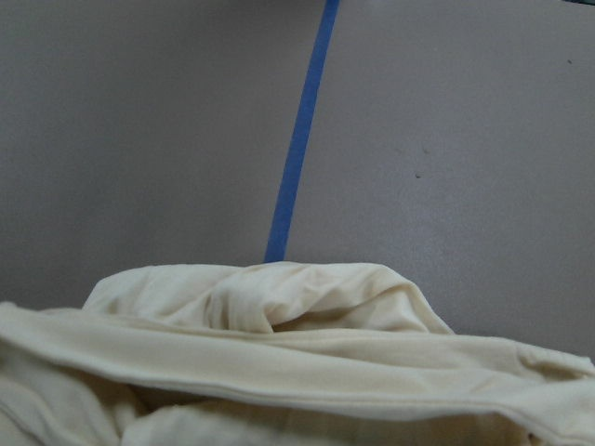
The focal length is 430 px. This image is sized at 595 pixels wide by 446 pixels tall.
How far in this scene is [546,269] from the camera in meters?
0.234

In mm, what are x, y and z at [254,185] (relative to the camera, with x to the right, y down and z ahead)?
(-25, -21, 243)

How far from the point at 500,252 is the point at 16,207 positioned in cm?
25.9

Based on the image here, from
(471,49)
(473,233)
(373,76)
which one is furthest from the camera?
(471,49)

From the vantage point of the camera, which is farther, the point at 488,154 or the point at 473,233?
the point at 488,154

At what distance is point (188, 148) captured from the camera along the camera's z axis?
9.90 inches

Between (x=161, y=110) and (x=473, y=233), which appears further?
(x=161, y=110)

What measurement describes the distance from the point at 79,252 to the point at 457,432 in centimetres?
19.0

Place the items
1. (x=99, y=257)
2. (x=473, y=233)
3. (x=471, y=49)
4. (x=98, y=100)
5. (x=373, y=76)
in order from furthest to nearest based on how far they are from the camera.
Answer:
(x=471, y=49), (x=373, y=76), (x=98, y=100), (x=473, y=233), (x=99, y=257)

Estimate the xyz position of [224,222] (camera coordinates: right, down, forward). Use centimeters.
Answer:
(-4.0, 0.0, 23.0)

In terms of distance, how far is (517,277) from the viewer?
0.230 metres

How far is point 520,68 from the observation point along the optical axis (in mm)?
314

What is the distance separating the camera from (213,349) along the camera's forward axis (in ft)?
0.541

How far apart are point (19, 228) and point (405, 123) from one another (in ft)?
0.751

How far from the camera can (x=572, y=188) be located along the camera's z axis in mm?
264

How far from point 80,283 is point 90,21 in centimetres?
19.5

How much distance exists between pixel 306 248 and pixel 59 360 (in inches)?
4.77

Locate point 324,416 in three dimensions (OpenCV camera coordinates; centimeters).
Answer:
(1.0, 7.5, 16.5)

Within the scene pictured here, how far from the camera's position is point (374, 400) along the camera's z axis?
16.5cm

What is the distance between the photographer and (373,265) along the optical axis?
206 millimetres

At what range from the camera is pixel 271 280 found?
0.183 m

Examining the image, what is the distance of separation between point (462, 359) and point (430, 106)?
17.0 centimetres
